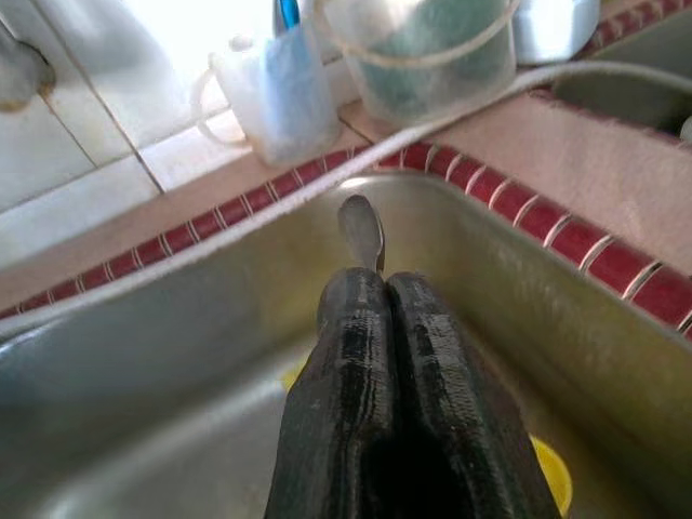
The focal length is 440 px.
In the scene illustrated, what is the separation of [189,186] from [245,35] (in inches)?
4.75

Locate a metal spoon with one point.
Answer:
(360, 227)

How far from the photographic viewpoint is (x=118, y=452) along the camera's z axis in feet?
1.071

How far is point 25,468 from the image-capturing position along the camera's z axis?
296mm

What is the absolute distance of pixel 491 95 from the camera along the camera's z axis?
0.271 metres

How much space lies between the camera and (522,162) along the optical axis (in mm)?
228

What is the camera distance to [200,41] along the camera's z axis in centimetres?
29.8

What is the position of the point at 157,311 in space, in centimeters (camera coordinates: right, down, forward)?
(-12.4, 3.6, 28.5)

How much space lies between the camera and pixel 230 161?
34.0cm

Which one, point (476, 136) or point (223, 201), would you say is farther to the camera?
point (223, 201)

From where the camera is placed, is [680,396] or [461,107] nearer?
[680,396]

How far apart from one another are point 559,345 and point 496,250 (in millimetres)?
55

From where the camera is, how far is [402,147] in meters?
0.275

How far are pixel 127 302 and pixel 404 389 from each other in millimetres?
256

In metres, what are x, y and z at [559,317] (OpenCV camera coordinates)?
(0.098, 0.028, 0.199)

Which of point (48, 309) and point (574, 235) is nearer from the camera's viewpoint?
point (574, 235)

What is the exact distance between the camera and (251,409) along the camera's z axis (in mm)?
344

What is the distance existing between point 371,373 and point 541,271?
0.525ft
